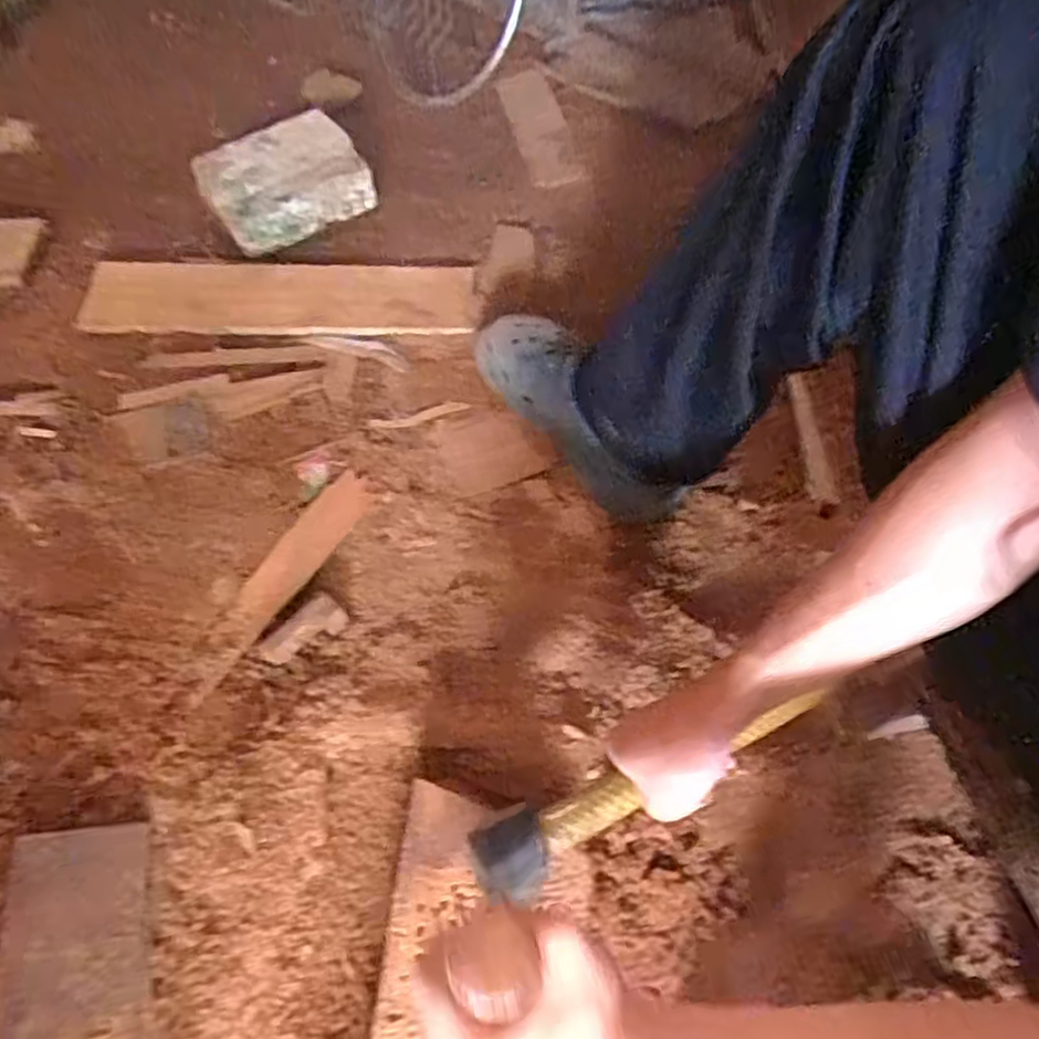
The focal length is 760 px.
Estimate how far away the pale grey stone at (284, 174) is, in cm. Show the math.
Opposite edges: (213, 214), (357, 151)
Actual span ~ 17.9 cm
Span in the image = sqrt((357 - 213)**2 + (214 - 151)**2) = 157 px
Depth = focal length * actual span / span in the image = 760 * 17.9 / 157 = 86.6 cm
